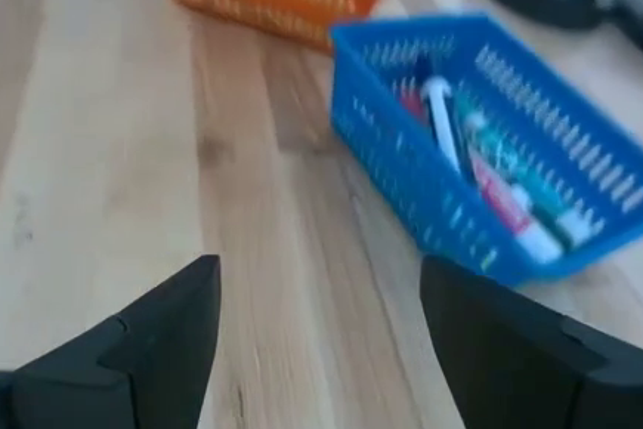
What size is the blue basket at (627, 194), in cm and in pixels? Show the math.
Real span ≈ 15.3 cm
Edge pixels: (335, 29), (599, 256)
Apparent span = √((599 − 335)² + (256 − 29)²) = 348 px
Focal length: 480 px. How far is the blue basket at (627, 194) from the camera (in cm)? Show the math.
Depth = focal length × real span ÷ apparent span = 480 × 15.3 ÷ 348 = 21.1 cm
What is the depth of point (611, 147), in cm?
23.4
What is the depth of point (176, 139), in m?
0.248
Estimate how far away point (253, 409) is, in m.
0.172
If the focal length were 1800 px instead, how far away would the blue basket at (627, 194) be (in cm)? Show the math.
Depth = focal length × real span ÷ apparent span = 1800 × 15.3 ÷ 348 = 79.1 cm
